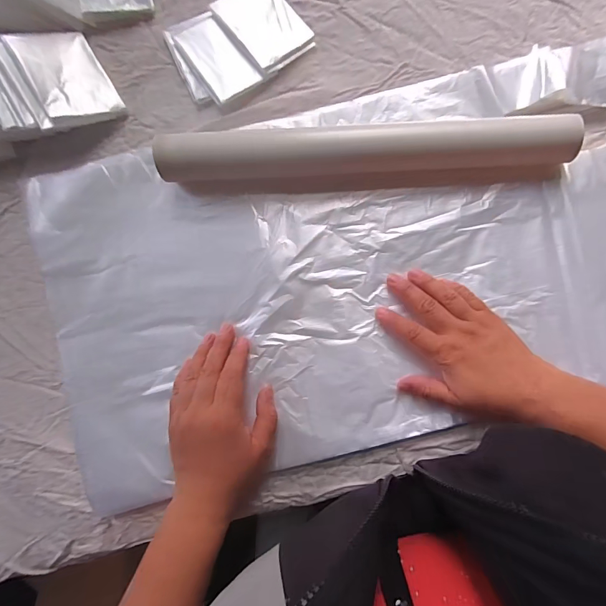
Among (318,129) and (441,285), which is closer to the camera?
(441,285)

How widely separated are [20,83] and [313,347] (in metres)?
0.349

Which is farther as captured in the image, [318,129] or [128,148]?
[128,148]

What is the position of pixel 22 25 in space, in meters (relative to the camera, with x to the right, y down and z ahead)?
(-0.249, -0.250, 0.399)

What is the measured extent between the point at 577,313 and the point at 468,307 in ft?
0.344

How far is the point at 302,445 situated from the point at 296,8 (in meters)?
0.420

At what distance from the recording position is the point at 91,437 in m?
0.358

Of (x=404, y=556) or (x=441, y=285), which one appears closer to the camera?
(x=404, y=556)

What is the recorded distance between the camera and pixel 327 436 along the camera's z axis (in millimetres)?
333

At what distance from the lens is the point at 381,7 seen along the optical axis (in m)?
0.380

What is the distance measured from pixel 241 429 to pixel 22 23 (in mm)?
416

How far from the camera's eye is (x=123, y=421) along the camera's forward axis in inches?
14.09

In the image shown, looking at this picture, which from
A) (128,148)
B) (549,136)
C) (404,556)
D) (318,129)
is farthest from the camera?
(128,148)

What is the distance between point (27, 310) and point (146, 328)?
0.116 meters

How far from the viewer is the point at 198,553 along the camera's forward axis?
295mm

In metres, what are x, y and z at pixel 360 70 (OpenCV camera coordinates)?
(0.060, -0.226, 0.379)

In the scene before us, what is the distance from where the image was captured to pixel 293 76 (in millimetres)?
391

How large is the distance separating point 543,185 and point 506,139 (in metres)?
0.054

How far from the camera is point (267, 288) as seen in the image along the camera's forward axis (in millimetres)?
358

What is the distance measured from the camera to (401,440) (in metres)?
0.322

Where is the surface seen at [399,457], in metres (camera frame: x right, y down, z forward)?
(0.090, 0.142, 0.333)

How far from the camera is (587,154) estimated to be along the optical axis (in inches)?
12.80

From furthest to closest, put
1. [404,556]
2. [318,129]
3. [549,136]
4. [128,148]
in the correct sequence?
[128,148], [318,129], [549,136], [404,556]
